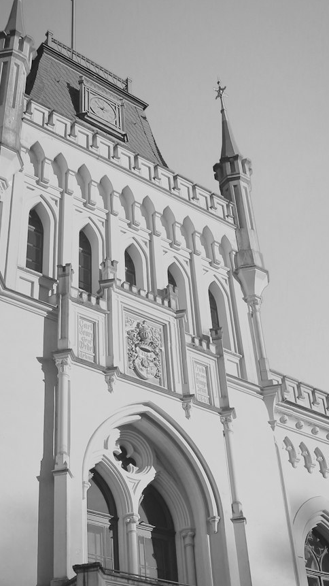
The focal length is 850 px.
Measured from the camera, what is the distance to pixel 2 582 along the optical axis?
509 inches

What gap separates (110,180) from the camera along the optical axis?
20.9m

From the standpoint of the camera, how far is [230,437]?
701 inches

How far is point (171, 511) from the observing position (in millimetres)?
16631

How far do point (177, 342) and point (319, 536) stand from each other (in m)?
5.66

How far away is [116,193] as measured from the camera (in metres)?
20.9

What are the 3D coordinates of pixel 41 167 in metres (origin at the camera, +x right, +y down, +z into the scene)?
(-2.76, -2.80, 19.69)

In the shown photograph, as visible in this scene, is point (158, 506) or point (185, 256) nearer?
point (158, 506)

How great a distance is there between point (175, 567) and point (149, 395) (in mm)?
3390

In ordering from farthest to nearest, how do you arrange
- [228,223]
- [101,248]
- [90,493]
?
[228,223] > [101,248] > [90,493]

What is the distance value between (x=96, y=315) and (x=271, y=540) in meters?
5.79

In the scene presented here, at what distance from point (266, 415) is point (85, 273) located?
203 inches

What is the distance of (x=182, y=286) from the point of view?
20.6 meters

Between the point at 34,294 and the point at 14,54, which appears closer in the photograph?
the point at 34,294

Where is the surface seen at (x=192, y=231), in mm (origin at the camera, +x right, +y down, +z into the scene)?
(727, -1546, 22011)

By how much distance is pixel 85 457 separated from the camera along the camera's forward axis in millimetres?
15247

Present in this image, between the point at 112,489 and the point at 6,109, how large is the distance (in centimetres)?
890

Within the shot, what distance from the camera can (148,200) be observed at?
21.4 metres

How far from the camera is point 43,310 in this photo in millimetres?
16803

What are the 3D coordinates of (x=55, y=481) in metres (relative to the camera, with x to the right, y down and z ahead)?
(-1.86, 3.21, 14.44)

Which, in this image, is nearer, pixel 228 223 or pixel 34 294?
pixel 34 294

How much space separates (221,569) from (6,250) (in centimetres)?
754

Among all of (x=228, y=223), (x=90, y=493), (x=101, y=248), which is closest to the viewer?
(x=90, y=493)
